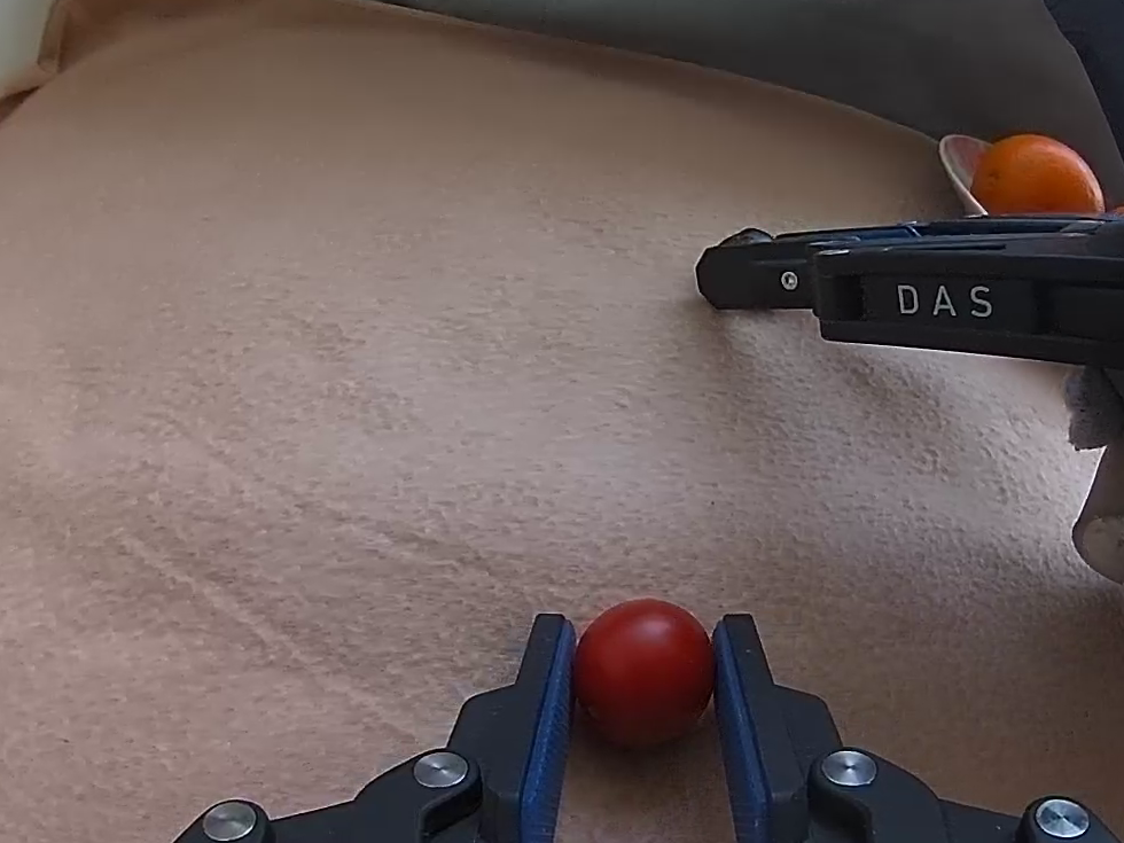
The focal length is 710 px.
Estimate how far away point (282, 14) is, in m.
0.251
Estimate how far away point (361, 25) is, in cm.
26.9
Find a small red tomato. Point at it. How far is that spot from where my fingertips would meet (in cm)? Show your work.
Where the fingertips would meet: at (644, 637), depth ≈ 13.1 cm
Small red tomato: at (642, 656), depth ≈ 10.8 cm
Ahead = object depth - fingertip depth = 10.8 - 13.1 = -2.3 cm
Right of the fingertips ≈ 0.0 cm
Down from the fingertips ≈ -0.3 cm
Total distance = sqrt(ahead^2 + right^2 + down^2) = sqrt((-2.3)^2 + 0.0^2 + (-0.3)^2) = 2.3 cm
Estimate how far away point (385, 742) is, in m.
0.102
